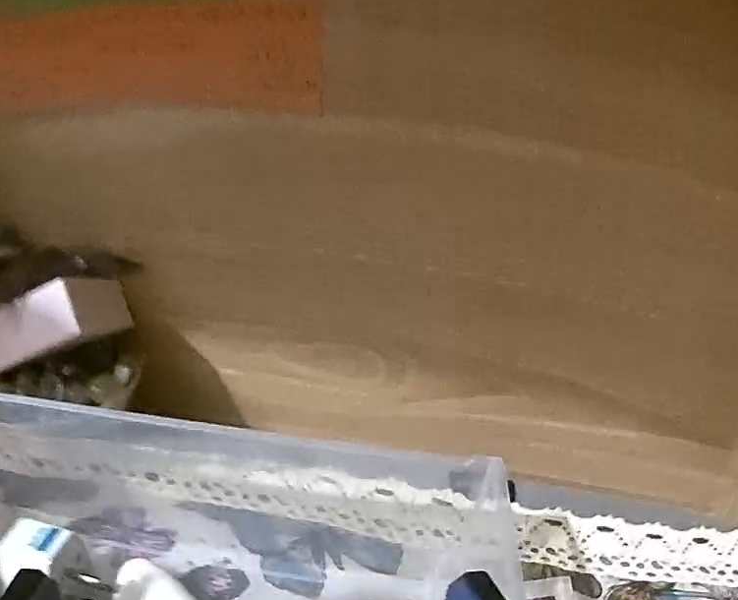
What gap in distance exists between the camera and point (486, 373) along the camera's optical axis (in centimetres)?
36.9

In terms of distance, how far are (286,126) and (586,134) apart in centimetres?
16.3

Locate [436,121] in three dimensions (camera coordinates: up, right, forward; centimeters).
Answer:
(9.7, 3.9, 31.9)

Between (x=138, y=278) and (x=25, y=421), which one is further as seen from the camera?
(x=138, y=278)

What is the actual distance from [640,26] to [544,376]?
21.6cm

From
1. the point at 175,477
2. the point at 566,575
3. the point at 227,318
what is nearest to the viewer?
the point at 566,575

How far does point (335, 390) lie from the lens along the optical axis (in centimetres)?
38.3

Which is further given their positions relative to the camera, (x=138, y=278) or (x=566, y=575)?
(x=138, y=278)

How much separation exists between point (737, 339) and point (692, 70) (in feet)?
0.536

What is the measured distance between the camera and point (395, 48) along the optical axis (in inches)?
12.04

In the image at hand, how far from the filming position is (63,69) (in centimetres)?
32.0

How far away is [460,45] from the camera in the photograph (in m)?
0.302

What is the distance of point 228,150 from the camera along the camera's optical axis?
0.335 metres

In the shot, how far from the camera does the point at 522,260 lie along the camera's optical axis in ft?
1.119

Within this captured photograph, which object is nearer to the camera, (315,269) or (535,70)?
(535,70)

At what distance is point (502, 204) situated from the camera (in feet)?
1.087

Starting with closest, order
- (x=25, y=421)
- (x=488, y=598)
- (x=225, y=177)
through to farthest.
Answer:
(x=488, y=598) < (x=25, y=421) < (x=225, y=177)

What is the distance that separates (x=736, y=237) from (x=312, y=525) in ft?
0.984

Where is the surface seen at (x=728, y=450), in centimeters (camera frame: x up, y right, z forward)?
(-8.7, 25.7, 36.2)

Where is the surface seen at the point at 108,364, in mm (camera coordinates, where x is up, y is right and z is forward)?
(-35, -153, 334)

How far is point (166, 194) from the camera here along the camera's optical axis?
34.7 cm

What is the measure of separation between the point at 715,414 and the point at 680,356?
54mm

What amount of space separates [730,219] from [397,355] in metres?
0.225
